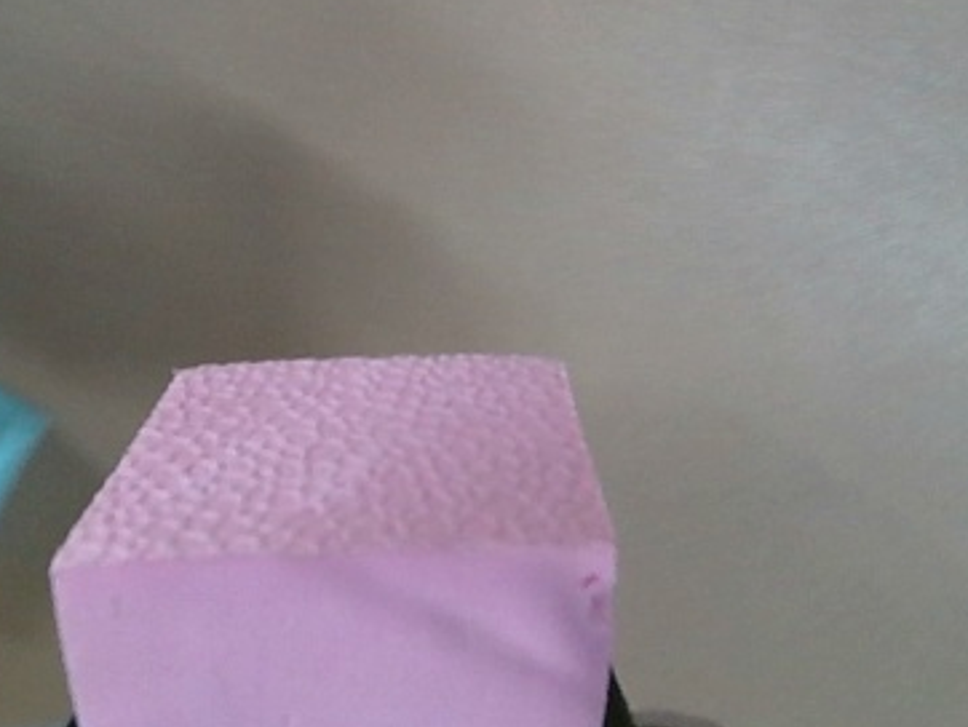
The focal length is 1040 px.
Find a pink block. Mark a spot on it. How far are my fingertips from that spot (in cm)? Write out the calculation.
Where the fingertips would meet: pixel (369, 647), depth ≈ 16.4 cm
Pink block: pixel (332, 589), depth ≈ 10.8 cm
Forward = object depth − fingertip depth = 10.8 − 16.4 = -5.6 cm
Right of the fingertips ≈ 0.0 cm
Down from the fingertips ≈ -2.7 cm
Distance = √(forward² + right² + down²) = √((-5.6)² + 0.0² + (-2.7)²) = 6.2 cm
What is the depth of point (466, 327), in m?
0.272
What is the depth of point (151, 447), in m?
0.135
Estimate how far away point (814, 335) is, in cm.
26.6
